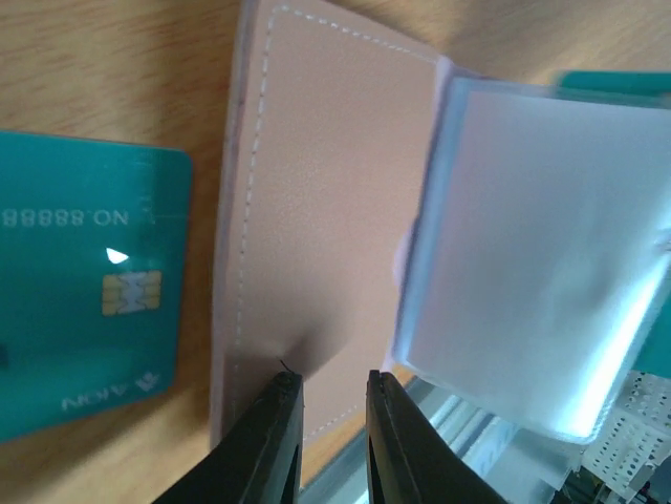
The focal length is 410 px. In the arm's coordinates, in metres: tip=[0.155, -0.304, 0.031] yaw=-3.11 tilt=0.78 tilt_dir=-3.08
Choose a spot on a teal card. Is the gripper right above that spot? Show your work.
Teal card: at (661, 345)
Where the gripper would land: (303, 370)
Gap right in the picture: about 0.073 m
Gap up in the picture: about 0.002 m
Picture right, in the arm's axes = (cos(yaw), sin(yaw)) = (cos(-3.11), sin(-3.11)) = (-1.000, -0.032)
Picture up, in the arm's axes = (-sin(yaw), cos(yaw)) = (0.032, -1.000)
Move = gap right * picture right + gap up * picture up = 0.073 * (-1.000, -0.032) + 0.002 * (0.032, -1.000) = (-0.073, -0.004) m
Goal = tip + move = (0.155, -0.304) + (-0.073, -0.004) = (0.082, -0.308) m
Distance to move = sqrt((-0.073)^2 + (-0.004)^2) = 0.073 m
Lined up (within 0.02 m)? 0.073 >= 0.02, so no
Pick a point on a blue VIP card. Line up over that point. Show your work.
Blue VIP card: at (94, 212)
Where the gripper would land: (303, 370)
Gap right in the picture: about -0.035 m
Gap up in the picture: about 0.047 m
Picture right, in the arm's axes = (cos(yaw), sin(yaw)) = (cos(-3.11), sin(-3.11)) = (-1.000, -0.032)
Picture up, in the arm's axes = (-sin(yaw), cos(yaw)) = (0.032, -1.000)
Move = gap right * picture right + gap up * picture up = -0.035 * (-1.000, -0.032) + 0.047 * (0.032, -1.000) = (0.037, -0.046) m
Goal = tip + move = (0.155, -0.304) + (0.037, -0.046) = (0.192, -0.350) m
Distance to move = sqrt(0.037^2 + (-0.046)^2) = 0.059 m
Lined up already (within 0.02 m)? 0.059 >= 0.02, so no
